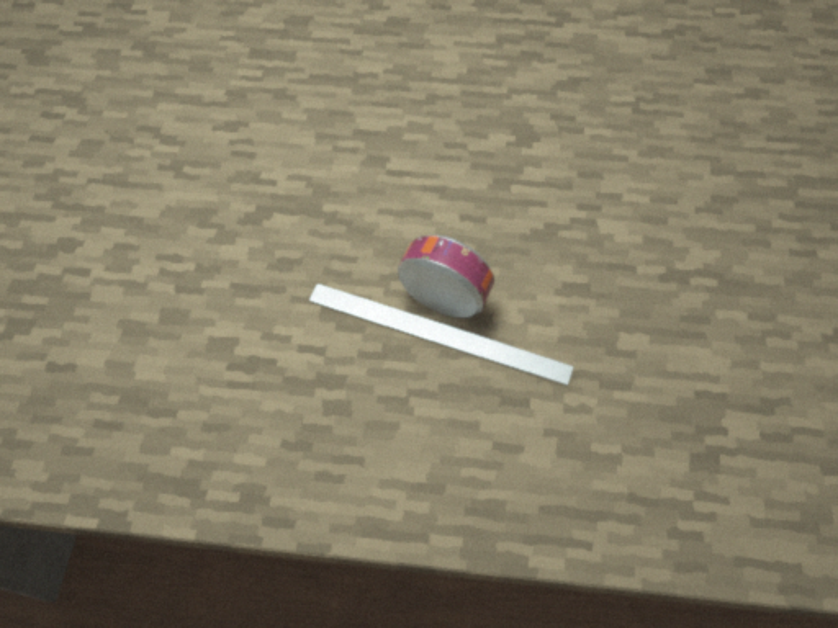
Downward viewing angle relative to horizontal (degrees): 62
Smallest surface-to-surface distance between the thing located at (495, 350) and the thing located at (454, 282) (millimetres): 11
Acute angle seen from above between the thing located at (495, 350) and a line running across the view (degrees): 20
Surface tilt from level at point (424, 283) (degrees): 90
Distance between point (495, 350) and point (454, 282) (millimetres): 84
